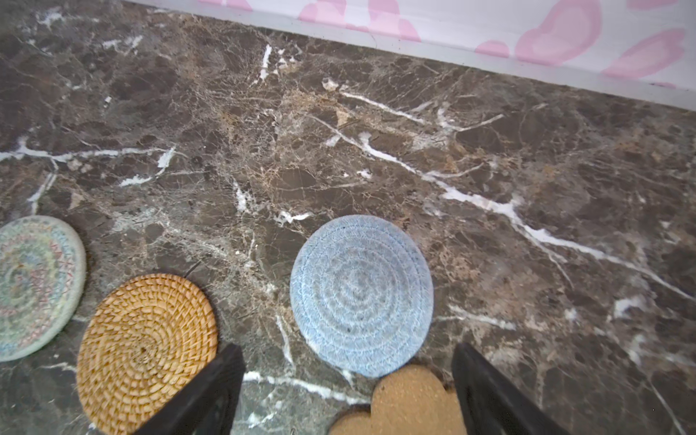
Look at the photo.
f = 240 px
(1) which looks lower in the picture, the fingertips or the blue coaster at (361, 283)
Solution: the fingertips
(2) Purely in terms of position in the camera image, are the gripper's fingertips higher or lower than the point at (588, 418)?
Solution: higher
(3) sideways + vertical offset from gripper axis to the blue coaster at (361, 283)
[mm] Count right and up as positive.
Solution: [14, -36]
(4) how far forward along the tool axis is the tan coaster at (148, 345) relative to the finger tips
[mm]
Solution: 63
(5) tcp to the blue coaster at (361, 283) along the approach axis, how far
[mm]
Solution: 81
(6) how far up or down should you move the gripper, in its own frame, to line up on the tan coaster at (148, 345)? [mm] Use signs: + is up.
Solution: -76
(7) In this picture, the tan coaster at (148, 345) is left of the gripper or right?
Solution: left
